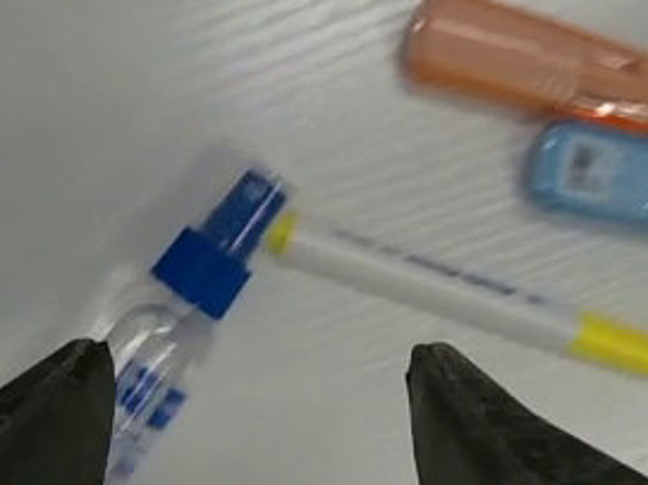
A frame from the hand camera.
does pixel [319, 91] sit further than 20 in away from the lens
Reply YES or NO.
NO.

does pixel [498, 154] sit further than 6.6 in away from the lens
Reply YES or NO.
YES.

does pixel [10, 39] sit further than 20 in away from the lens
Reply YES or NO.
NO.

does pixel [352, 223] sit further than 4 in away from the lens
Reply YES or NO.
YES.

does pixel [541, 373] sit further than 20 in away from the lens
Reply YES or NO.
NO.

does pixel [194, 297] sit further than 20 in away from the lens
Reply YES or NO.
NO.

